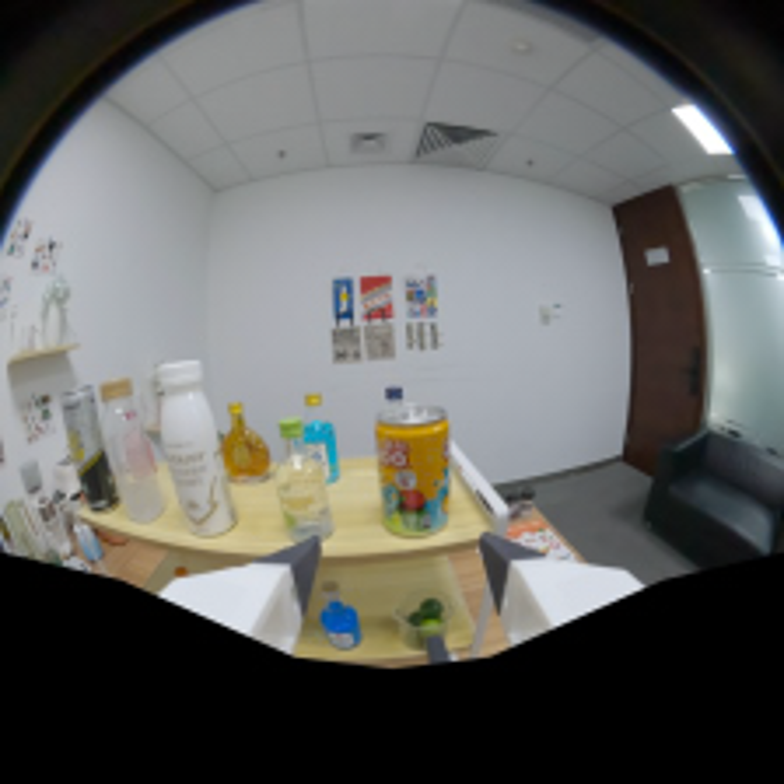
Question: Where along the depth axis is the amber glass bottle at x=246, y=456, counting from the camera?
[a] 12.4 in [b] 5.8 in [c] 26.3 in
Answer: a

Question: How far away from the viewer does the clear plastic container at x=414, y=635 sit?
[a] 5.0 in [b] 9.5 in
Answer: b

